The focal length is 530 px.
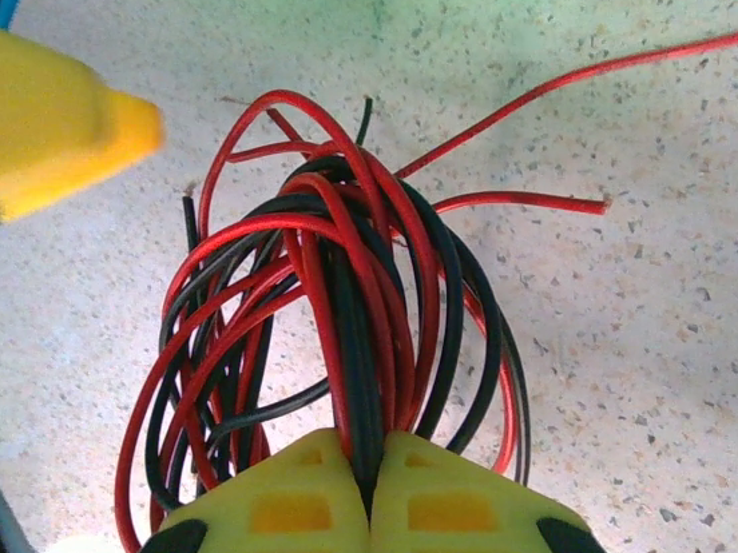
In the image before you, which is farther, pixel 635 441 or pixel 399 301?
pixel 635 441

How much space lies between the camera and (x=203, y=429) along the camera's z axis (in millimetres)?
135

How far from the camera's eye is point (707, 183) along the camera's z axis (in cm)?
15.9

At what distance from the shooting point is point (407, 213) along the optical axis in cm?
10.2

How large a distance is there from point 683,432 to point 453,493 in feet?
0.376

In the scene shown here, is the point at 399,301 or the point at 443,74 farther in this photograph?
the point at 443,74

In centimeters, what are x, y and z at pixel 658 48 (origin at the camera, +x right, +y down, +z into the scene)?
(9.6, -7.6, 17.2)

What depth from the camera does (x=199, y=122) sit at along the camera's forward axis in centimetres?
29.8

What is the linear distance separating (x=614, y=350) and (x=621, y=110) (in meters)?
0.081

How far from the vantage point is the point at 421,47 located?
0.224m

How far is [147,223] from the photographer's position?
0.309 m

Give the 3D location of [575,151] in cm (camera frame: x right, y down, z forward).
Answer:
(7.2, -4.4, 18.2)

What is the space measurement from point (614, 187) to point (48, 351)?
35.1cm

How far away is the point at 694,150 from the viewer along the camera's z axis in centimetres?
16.2

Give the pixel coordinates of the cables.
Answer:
(334,290)

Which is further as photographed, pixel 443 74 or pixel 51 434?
pixel 51 434

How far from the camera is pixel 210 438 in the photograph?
0.433 feet

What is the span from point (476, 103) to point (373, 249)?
0.132m
